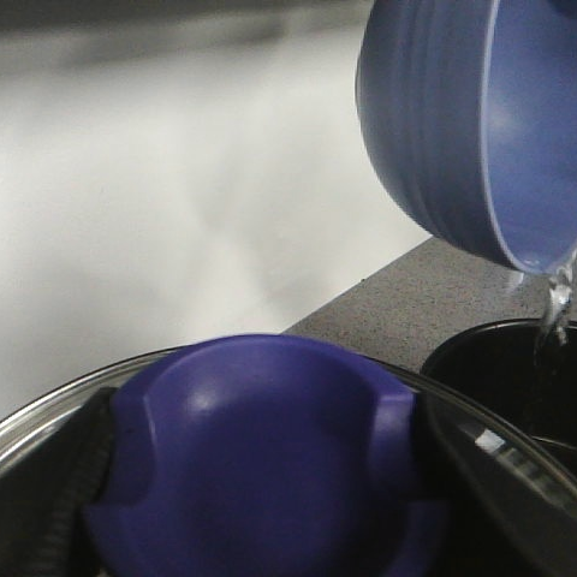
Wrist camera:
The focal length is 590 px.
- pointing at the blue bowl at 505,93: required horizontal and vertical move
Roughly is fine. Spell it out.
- twelve centimetres right, five centimetres up
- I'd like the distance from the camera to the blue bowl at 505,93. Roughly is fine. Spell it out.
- thirty centimetres
